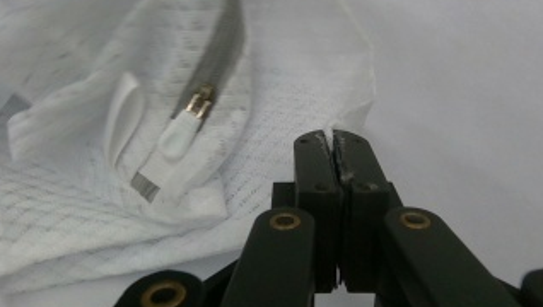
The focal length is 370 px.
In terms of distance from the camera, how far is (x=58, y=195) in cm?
14.2

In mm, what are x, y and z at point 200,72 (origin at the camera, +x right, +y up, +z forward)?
(-28, 33, 156)

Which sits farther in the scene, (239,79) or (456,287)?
(239,79)

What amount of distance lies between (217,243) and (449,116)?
0.329 feet

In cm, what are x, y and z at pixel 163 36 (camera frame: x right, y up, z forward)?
(-4.3, 4.7, 15.4)

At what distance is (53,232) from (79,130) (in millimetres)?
40

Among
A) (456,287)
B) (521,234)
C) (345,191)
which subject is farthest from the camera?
(521,234)

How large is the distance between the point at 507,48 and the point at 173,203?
0.478ft

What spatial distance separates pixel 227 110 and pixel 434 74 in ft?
0.283

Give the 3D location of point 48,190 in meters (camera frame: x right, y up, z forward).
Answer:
(-0.081, -0.013, 0.143)

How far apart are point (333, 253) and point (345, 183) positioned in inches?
0.61

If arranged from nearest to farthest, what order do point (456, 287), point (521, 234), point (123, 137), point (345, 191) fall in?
point (456, 287) → point (345, 191) → point (521, 234) → point (123, 137)

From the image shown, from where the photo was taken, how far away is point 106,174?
0.146 meters

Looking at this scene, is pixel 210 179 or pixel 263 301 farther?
pixel 210 179

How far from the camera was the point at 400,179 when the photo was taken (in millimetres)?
136

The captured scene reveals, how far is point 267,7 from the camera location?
16.2 cm

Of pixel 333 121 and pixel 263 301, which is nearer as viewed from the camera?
pixel 263 301

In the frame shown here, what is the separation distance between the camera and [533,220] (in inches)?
4.74

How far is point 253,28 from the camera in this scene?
16.2 centimetres

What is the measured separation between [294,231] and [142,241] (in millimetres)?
82

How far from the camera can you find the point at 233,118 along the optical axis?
0.489 ft

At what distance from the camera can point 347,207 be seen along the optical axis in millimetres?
80

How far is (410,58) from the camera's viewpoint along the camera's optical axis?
0.502ft
